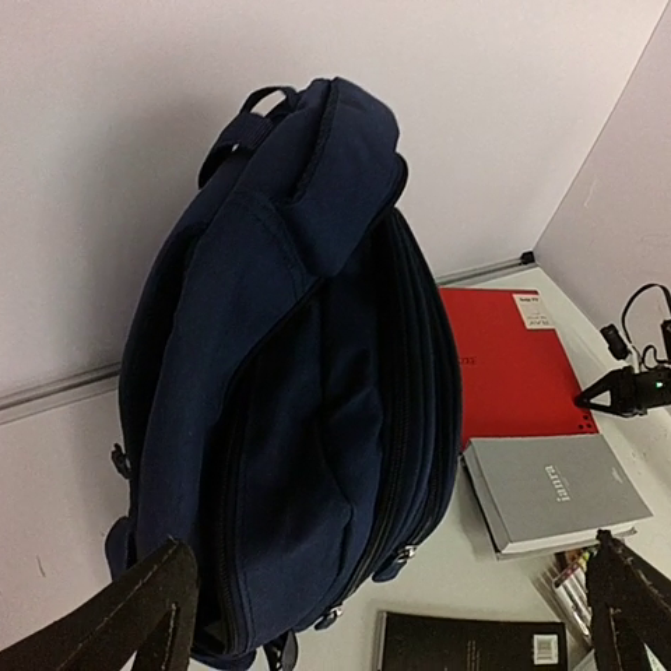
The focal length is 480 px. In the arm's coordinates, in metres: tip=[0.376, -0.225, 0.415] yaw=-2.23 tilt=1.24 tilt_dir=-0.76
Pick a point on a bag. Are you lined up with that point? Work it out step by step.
Bag: at (292, 404)
Spot straight below the gripper: (299, 644)
Gap right in the image ~ -0.027 m
Gap up in the image ~ 0.077 m
Image right, in the arm's axes = (cos(yaw), sin(yaw)) = (cos(-2.23), sin(-2.23)) = (-0.612, -0.790)
Image up, in the arm's axes = (-sin(yaw), cos(yaw)) = (0.790, -0.612)
Move = gap right * image right + gap up * image up = -0.027 * (-0.612, -0.790) + 0.077 * (0.790, -0.612) = (0.077, -0.026) m
New position = tip + move = (0.376, -0.225) + (0.077, -0.026) = (0.453, -0.251) m
Distance to move = sqrt(0.077**2 + (-0.026)**2) = 0.081 m
Lined up (within 0.02 m)? 0.081 >= 0.02, so no
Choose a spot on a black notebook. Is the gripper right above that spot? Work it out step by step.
Black notebook: at (417, 642)
Spot straight below the gripper: (299, 644)
Gap right in the image ~ 0.143 m
Gap up in the image ~ 0.032 m
Image right, in the arm's axes = (cos(yaw), sin(yaw)) = (cos(-2.23), sin(-2.23)) = (-0.612, -0.790)
Image up, in the arm's axes = (-sin(yaw), cos(yaw)) = (0.790, -0.612)
Move = gap right * image right + gap up * image up = 0.143 * (-0.612, -0.790) + 0.032 * (0.790, -0.612) = (-0.062, -0.133) m
New position = tip + move = (0.376, -0.225) + (-0.062, -0.133) = (0.314, -0.358) m
Distance to move = sqrt((-0.062)**2 + (-0.133)**2) = 0.147 m
Lined up (within 0.02 m)? 0.147 >= 0.02, so no
